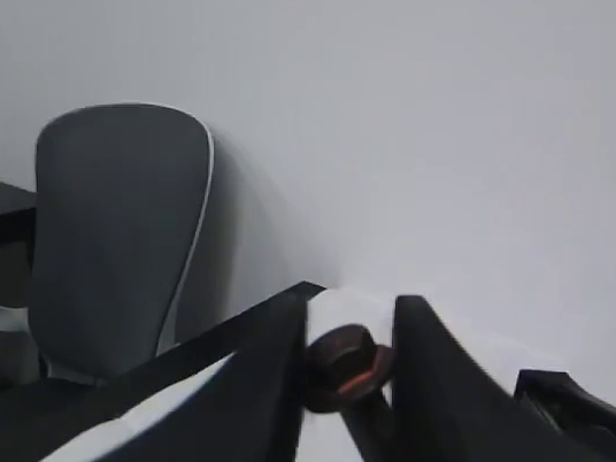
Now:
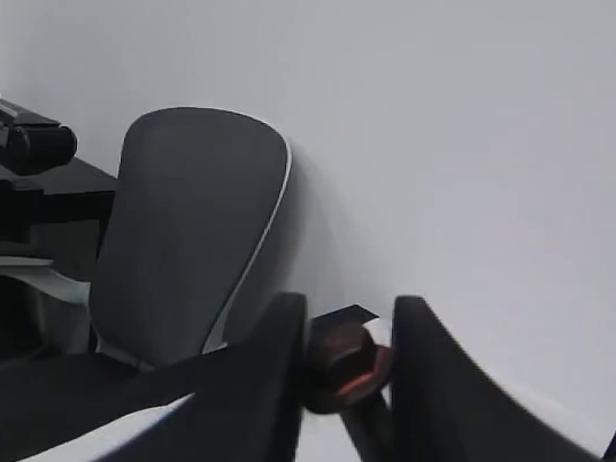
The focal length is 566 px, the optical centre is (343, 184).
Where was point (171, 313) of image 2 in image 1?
[117, 322]
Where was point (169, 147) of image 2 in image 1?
[84, 153]
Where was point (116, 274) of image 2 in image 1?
[52, 293]
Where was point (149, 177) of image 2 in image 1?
[69, 187]
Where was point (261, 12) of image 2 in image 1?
out of view
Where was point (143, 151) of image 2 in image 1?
[57, 161]
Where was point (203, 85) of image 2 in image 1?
[110, 83]
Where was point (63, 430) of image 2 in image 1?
[12, 461]
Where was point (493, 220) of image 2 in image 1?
[421, 172]
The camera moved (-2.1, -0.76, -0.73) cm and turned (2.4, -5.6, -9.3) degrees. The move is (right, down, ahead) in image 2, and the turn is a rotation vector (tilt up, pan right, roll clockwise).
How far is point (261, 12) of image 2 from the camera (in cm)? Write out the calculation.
Match in image 1: out of view, so can't triangulate
Depth ~ 98.1 cm
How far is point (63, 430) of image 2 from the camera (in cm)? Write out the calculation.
Match in image 1: (12, 461)
Lens distortion: small
Corrected for the turn = (12, 461) rotated by (-2.4, 5.6, 9.3) degrees = (37, 424)
Parallax in x = 37 - 63 = -26 px
Pixels from centre = 37 - 343 = -306 px
Depth = (focal length * move right - pixels from centre * move ahead) / parallax = (566 * (-2.1) - (-306) * (-0.73)) / (-26) = (-1188.6 - 223.38) / (-26) = -1411.98 / (-26) = 54.3 cm
